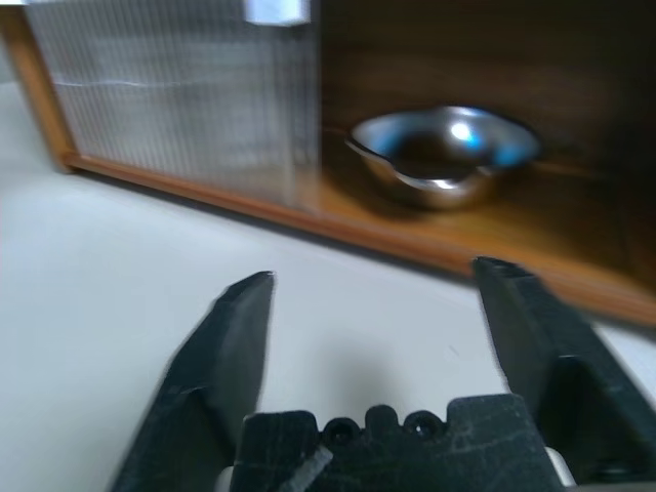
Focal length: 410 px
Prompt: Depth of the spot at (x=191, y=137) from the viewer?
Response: 10.4 inches

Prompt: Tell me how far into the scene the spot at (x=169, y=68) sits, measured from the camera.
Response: 9.6 inches

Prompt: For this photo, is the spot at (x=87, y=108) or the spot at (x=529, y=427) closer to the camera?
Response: the spot at (x=529, y=427)

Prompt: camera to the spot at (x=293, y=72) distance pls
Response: 8.3 inches

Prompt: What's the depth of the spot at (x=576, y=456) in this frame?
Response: 2.8 inches

